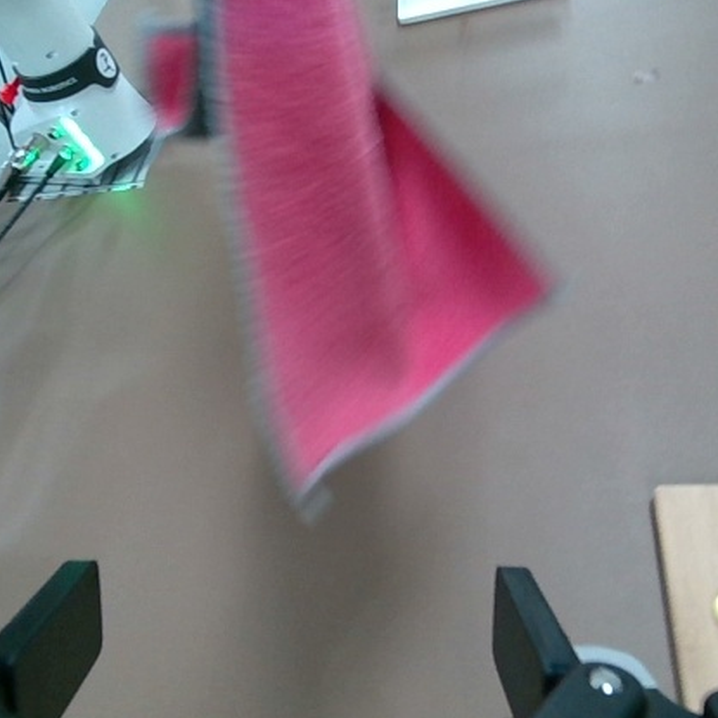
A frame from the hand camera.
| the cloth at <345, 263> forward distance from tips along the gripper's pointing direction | 8.7 cm |
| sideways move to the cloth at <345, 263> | Right 1.0 cm |
